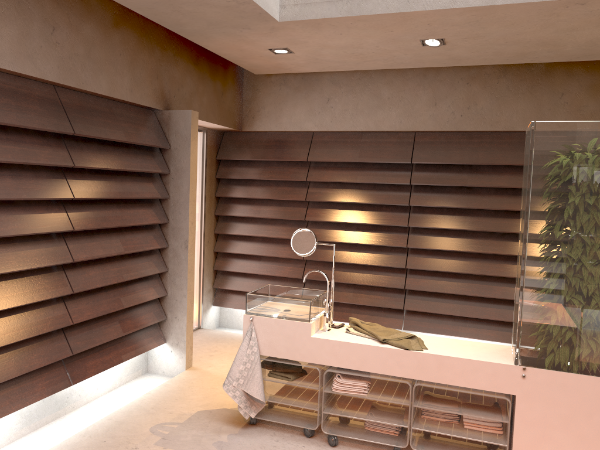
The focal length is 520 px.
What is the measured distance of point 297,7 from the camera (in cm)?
327

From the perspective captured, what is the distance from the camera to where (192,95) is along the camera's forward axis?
436 cm

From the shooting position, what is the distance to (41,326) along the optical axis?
2929mm

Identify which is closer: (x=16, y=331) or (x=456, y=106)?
(x=16, y=331)

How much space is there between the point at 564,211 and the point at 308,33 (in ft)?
6.68

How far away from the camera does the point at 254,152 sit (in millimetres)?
5183

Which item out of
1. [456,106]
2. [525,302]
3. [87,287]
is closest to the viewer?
[525,302]

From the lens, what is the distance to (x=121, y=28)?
3.49 meters

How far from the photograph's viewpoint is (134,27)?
3611 mm

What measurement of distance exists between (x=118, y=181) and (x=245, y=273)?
82.7 inches

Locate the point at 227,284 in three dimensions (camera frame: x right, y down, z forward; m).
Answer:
(-0.74, 0.61, 5.34)

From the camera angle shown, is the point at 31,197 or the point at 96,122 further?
the point at 96,122

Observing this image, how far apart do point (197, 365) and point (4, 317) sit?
1.72 metres

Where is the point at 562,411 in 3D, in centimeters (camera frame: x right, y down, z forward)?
(128, 90, 252)

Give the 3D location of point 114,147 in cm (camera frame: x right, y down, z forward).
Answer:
(-125, -52, 350)

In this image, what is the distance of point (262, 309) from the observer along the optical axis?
3.05 metres

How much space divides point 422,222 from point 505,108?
1.19 m

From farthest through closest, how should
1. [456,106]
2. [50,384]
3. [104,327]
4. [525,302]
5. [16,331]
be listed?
[456,106]
[104,327]
[50,384]
[16,331]
[525,302]

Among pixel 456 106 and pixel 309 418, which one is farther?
pixel 456 106

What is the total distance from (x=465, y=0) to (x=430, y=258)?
235 centimetres

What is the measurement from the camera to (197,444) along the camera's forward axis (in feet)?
9.50

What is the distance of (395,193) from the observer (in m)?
4.74

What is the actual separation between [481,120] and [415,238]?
3.82 feet
